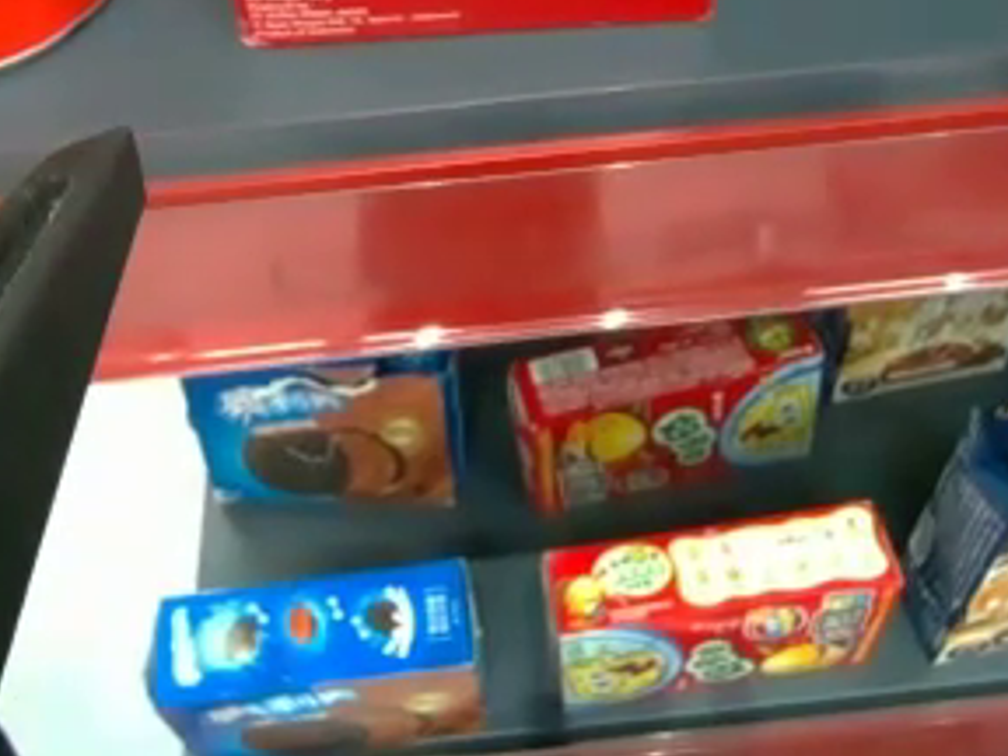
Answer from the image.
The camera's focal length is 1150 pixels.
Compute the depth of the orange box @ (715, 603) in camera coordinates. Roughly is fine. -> 46 centimetres
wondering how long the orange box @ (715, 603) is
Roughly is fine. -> 14 centimetres
